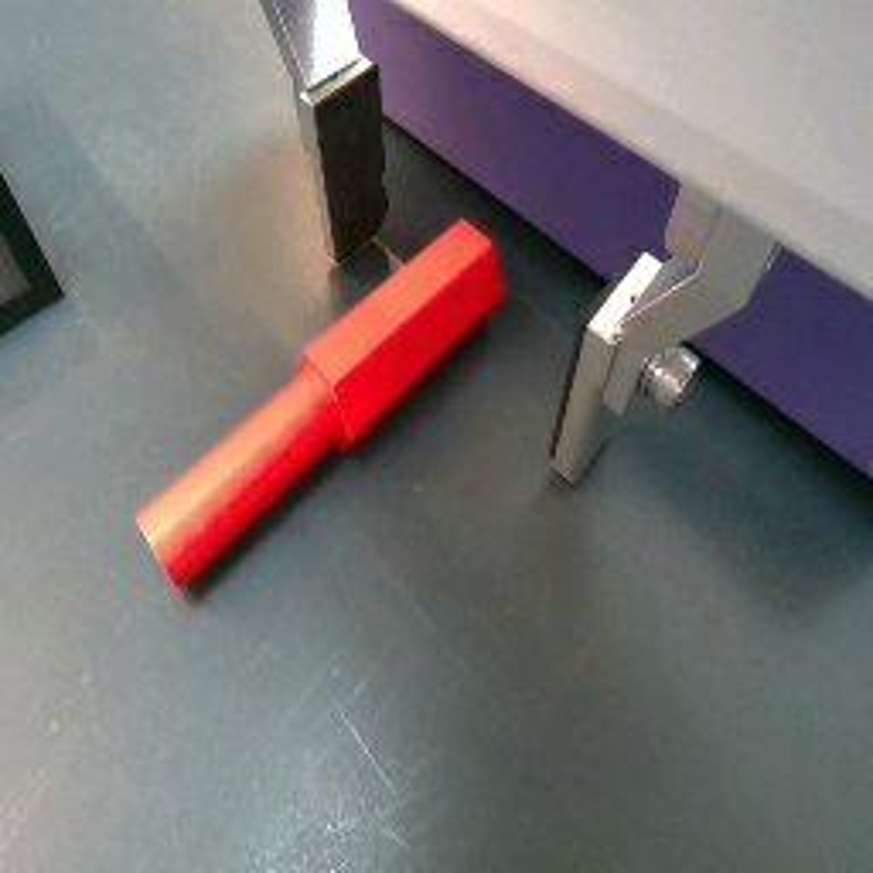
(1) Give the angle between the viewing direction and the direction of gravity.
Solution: approximately 36°
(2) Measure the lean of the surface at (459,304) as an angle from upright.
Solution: approximately 26°
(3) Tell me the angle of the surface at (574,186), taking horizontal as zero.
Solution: approximately 89°
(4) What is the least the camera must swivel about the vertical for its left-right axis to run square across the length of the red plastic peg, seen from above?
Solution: approximately 45°
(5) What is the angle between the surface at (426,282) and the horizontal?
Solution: approximately 1°
